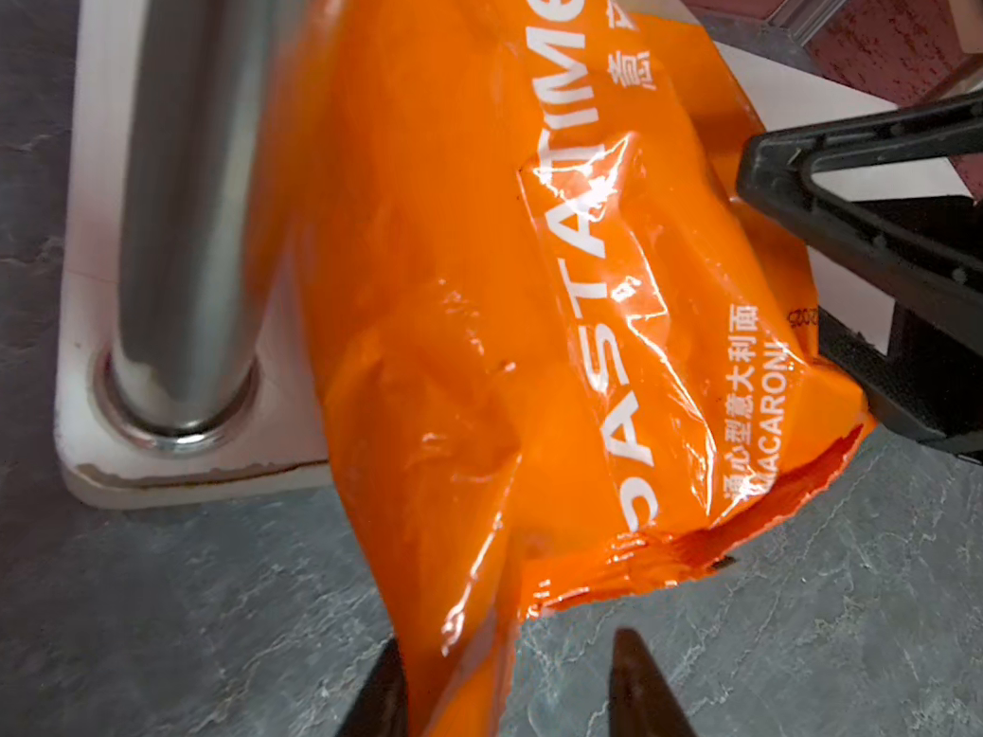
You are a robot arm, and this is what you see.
The gap between the jaw tips and the orange PASTATIME macaroni bag seen at (499, 279) is about two inches.
